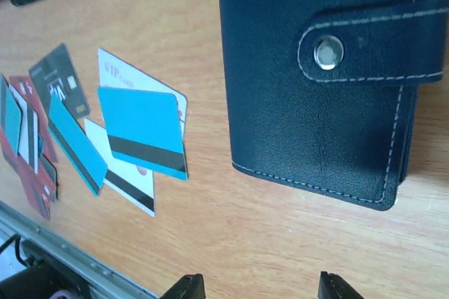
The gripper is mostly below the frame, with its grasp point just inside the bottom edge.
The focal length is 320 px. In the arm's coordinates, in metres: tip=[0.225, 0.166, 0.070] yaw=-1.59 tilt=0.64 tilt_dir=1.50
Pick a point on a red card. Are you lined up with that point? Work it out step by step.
Red card: pixel (22, 82)
Spot straight below the gripper: (346, 207)
Gap right in the image ≈ -0.330 m
Gap up in the image ≈ 0.028 m
Image right, in the arm's axes = (cos(yaw), sin(yaw)) = (cos(-1.59), sin(-1.59)) = (-0.019, -1.000)
Image up, in the arm's axes = (-sin(yaw), cos(yaw)) = (1.000, -0.019)
Move = gap right × image right + gap up × image up = -0.330 × (-0.019, -1.000) + 0.028 × (1.000, -0.019) = (0.034, 0.329) m
New position = tip + move = (0.225, 0.166) + (0.034, 0.329) = (0.259, 0.495) m
Length of the move = √(0.034² + 0.329²) = 0.331 m
Lined up (within 0.02 m)? 0.331 ≥ 0.02, so no
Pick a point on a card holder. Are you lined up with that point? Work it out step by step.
Card holder: pixel (328, 60)
Spot straight below the gripper: (346, 207)
Gap right in the image ≈ -0.004 m
Gap up in the image ≈ 0.062 m
Image right, in the arm's axes = (cos(yaw), sin(yaw)) = (cos(-1.59), sin(-1.59)) = (-0.019, -1.000)
Image up, in the arm's axes = (-sin(yaw), cos(yaw)) = (1.000, -0.019)
Move = gap right × image right + gap up × image up = -0.004 × (-0.019, -1.000) + 0.062 × (1.000, -0.019) = (0.062, 0.003) m
New position = tip + move = (0.225, 0.166) + (0.062, 0.003) = (0.287, 0.169) m
Length of the move = √(0.062² + 0.003²) = 0.062 m
Lined up (within 0.02 m)? 0.062 ≥ 0.02, so no
